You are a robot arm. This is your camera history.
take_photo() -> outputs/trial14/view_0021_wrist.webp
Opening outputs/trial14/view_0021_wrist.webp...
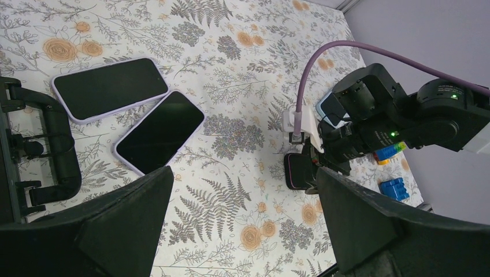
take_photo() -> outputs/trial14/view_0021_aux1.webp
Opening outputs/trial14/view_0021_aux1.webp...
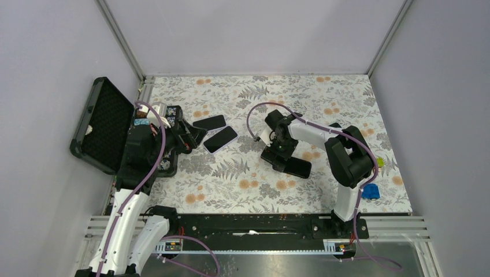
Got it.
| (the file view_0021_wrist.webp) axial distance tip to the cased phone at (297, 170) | 7.8 inches |
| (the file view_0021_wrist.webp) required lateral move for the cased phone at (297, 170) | Right |
